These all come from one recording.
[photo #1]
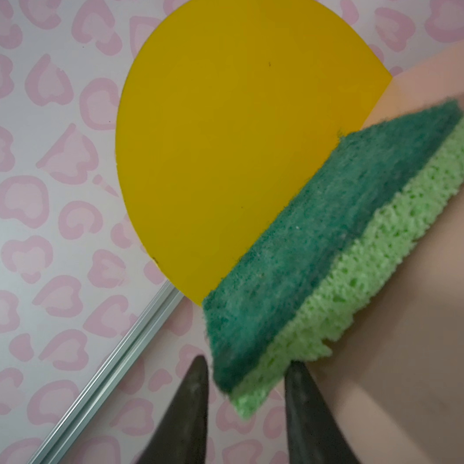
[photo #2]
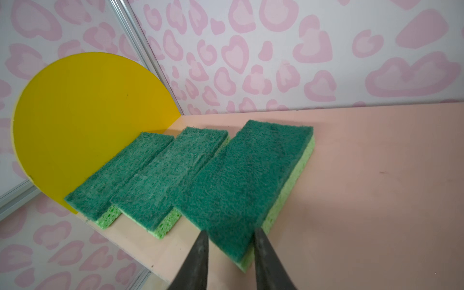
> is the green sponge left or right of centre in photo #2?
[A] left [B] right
[A] left
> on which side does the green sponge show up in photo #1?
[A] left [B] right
[B] right
